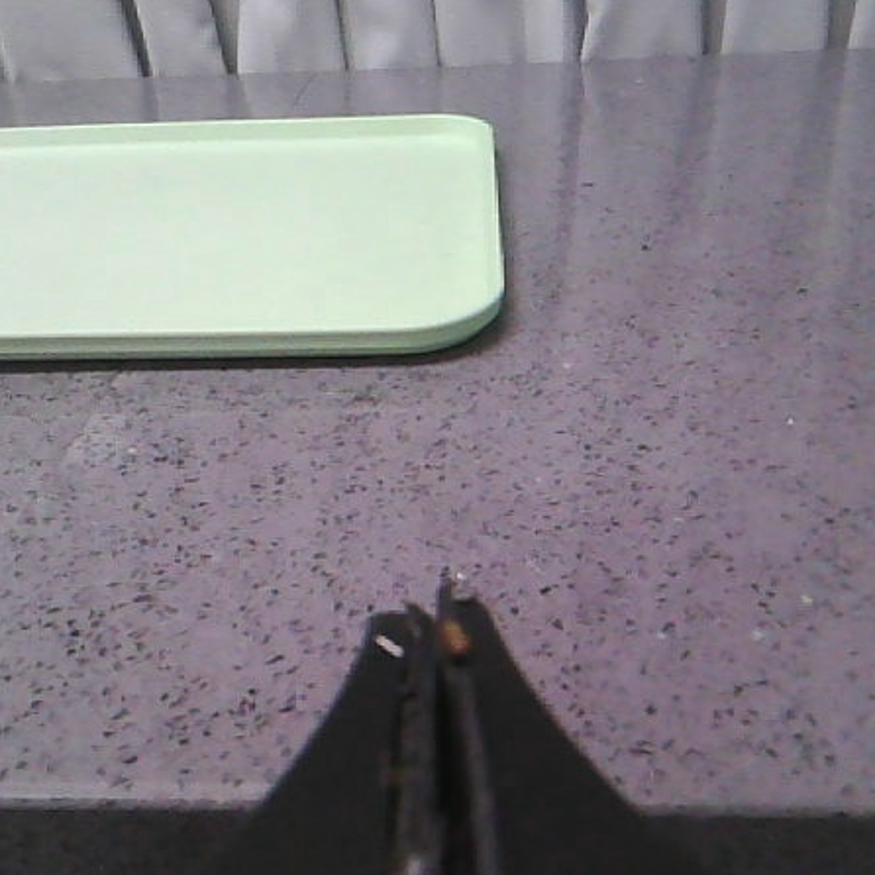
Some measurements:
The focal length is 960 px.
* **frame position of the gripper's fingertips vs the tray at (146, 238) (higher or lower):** lower
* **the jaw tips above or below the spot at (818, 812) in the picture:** above
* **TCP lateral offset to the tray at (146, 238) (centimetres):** left 12
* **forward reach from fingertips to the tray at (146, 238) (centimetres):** 32
